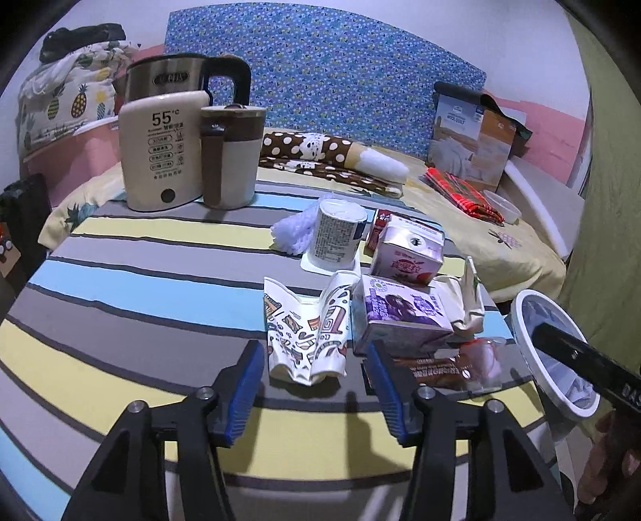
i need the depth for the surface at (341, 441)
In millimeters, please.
~125 mm
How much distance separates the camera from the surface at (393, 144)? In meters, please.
~1.268 m
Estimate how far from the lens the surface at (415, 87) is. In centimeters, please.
~101.3 cm
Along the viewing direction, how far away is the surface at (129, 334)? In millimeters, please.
~143 mm
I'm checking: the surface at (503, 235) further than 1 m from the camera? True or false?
false
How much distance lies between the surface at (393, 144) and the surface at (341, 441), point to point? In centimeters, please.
~153.0 cm
